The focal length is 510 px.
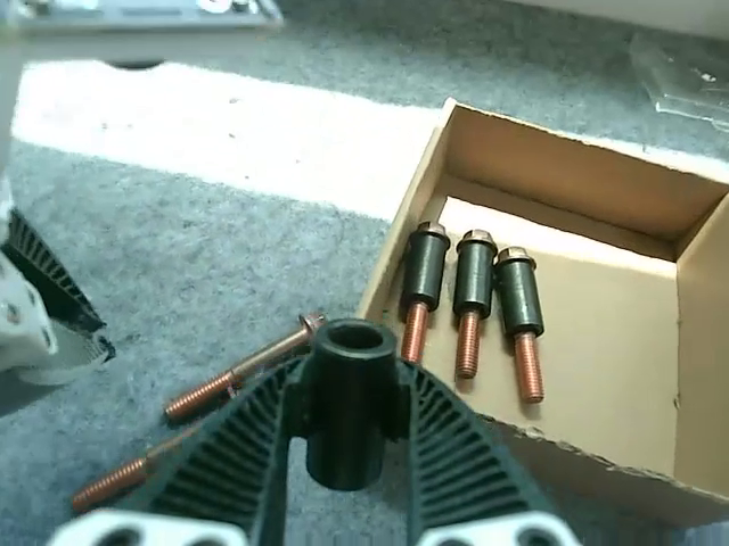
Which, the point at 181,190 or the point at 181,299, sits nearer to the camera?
the point at 181,299

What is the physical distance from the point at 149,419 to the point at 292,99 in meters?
0.208

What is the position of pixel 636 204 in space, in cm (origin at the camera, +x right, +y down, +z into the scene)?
(13.7, -3.7, 27.4)

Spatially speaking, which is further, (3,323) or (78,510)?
(78,510)

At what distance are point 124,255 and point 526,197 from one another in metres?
0.215

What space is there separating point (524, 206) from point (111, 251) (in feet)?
0.717

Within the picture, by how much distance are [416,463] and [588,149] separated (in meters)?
0.216

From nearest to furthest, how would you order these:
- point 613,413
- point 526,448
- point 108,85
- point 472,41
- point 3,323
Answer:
point 3,323, point 526,448, point 613,413, point 108,85, point 472,41

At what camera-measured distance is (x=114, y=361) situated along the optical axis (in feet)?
0.726

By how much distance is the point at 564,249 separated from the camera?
0.278 metres

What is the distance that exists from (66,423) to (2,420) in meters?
0.025

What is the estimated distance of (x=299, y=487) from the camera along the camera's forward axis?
0.660ft

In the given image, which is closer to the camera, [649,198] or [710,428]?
[710,428]

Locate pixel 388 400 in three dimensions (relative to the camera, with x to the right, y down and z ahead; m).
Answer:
(0.002, 0.028, 0.114)

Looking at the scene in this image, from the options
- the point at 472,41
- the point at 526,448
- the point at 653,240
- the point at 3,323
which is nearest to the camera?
the point at 3,323

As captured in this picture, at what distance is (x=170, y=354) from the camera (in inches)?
8.88

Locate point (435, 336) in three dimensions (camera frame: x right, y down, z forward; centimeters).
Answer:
(2.7, 2.9, 24.0)

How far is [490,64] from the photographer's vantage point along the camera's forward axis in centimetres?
36.6

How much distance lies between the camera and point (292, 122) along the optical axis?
31.3 cm

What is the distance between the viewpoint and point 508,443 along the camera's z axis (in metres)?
0.185

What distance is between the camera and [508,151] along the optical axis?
27.2cm

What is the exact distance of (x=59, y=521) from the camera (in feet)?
0.612

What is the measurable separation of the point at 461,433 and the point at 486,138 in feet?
0.670
